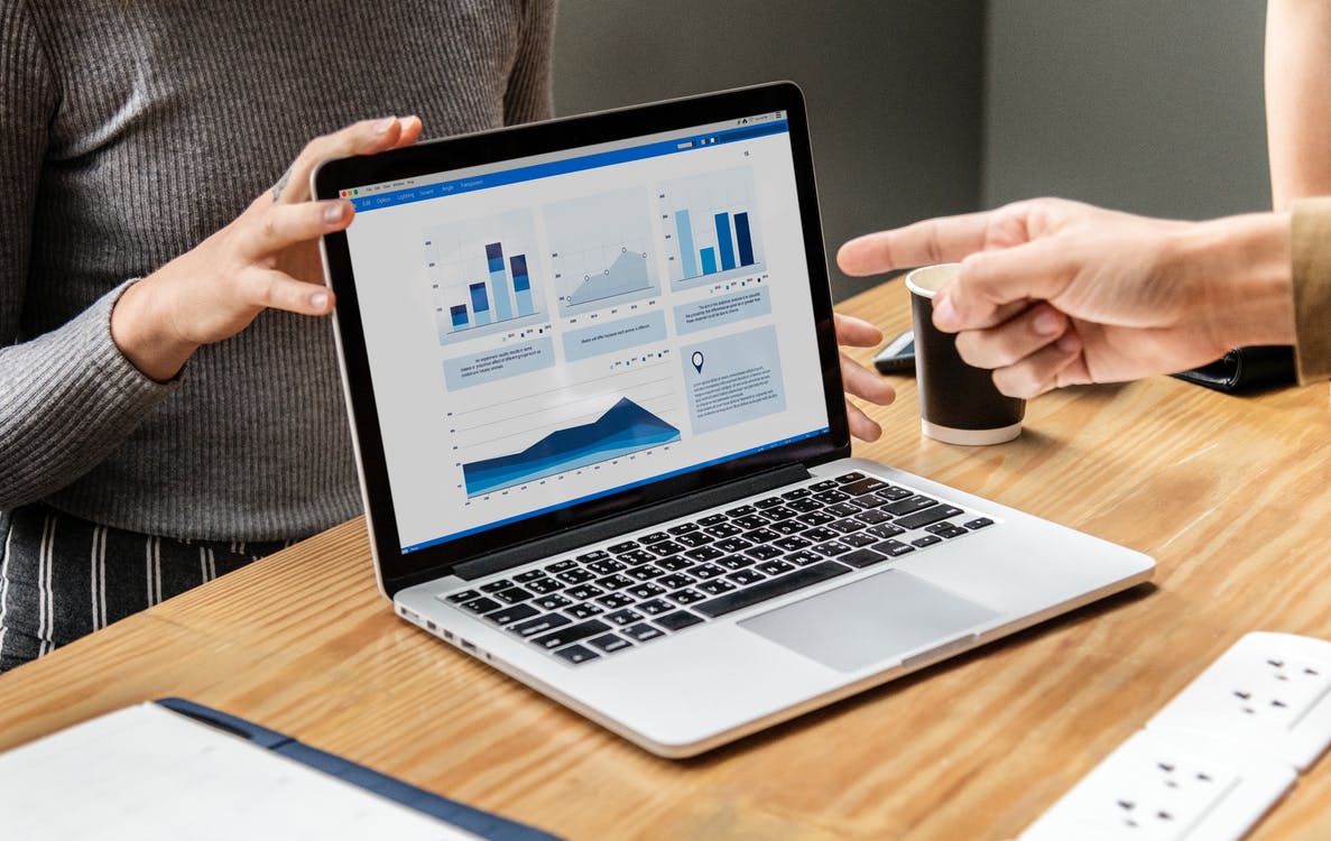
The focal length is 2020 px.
[request] Along the viewing direction, how far away is point (x=880, y=557)?
[reply] about 0.918 meters
[request] What is the distance between the laptop keyboard at (x=713, y=564) and the laptop key at (x=770, y=589), measured point to point?
[reply] about 0.035 meters
[request] Which sits closer to the camera, the laptop keyboard at (x=713, y=564) or the black paper cup at (x=954, y=379), in this frame?
[reply] the laptop keyboard
[request] Looking at this photo, what's the depth of the laptop key at (x=770, y=589)?
[reply] about 0.888 meters
[request] Range to the laptop at (x=653, y=428)?
[reply] about 0.967 meters
[request] If you measured straight from the laptop at (x=653, y=428) to the black paper cup at (x=954, y=379) with a ruler, what would you get?
[reply] about 0.200 meters
[request] What's the length of the vector from point (x=433, y=28) to point (x=82, y=27)?
[reply] about 0.226 meters
